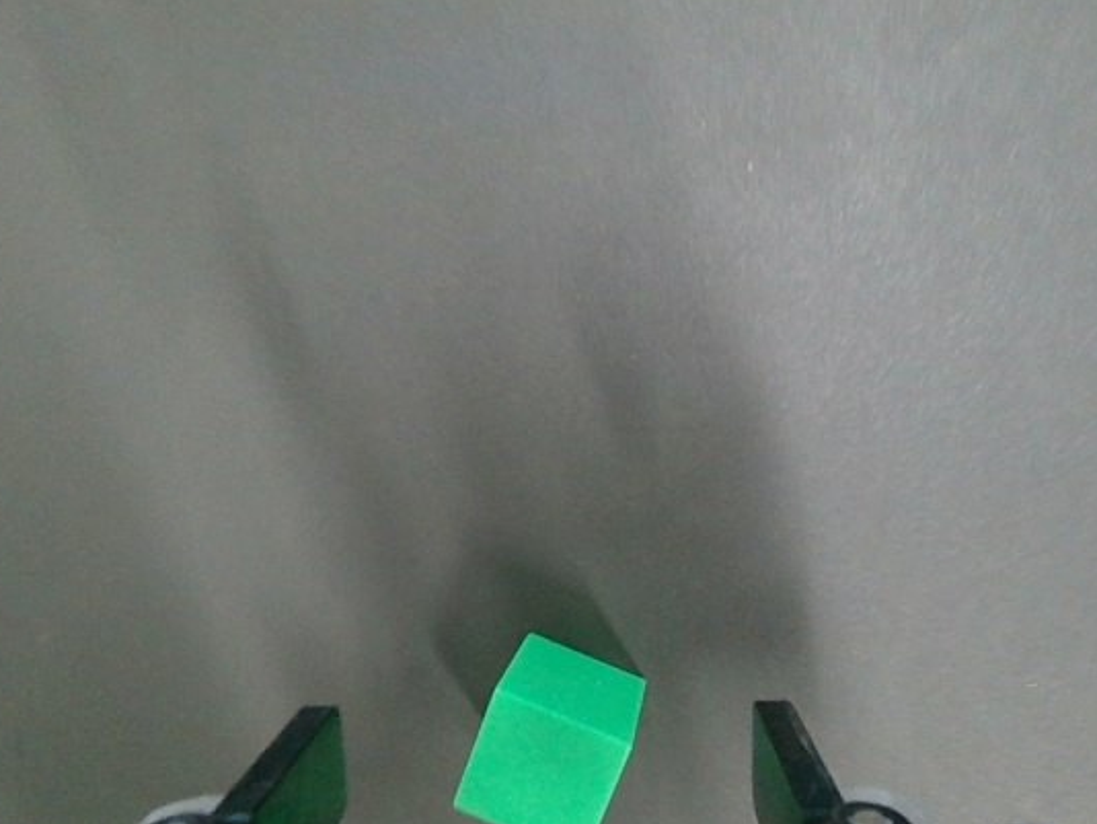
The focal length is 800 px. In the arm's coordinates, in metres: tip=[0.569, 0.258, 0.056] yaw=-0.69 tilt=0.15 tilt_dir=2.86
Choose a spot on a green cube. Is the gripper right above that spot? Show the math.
Green cube: at (549, 753)
Going straight down, the gripper lands at: (575, 700)
Offset right in the picture ≈ -0.005 m
Offset up in the picture ≈ -0.011 m
Picture right, in the arm's axes = (cos(yaw), sin(yaw)) = (cos(-0.69), sin(-0.69)) = (0.771, -0.637)
Picture up, in the arm's axes = (-sin(yaw), cos(yaw)) = (0.637, 0.771)
Move = offset right · picture right + offset up · picture up = -0.005 · (0.771, -0.637) + (-0.011) · (0.637, 0.771) = (-0.011, -0.005) m
New position = tip + move = (0.569, 0.258) + (-0.011, -0.005) = (0.558, 0.253) m
Distance to move = √((-0.011)² + (-0.005)²) = 0.012 m
Lined up (within 0.02 m)? 0.012 < 0.02, so yes
